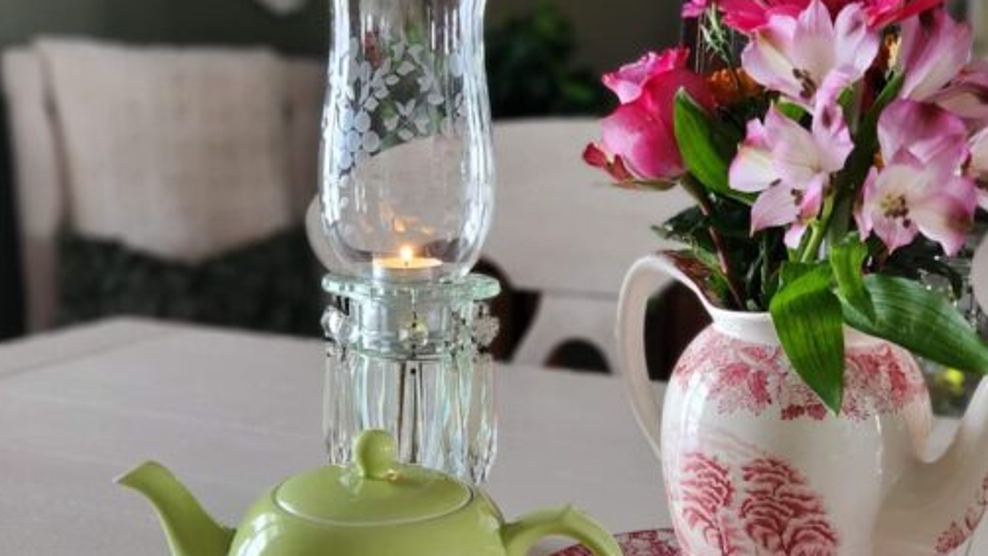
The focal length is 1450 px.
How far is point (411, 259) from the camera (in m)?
0.775
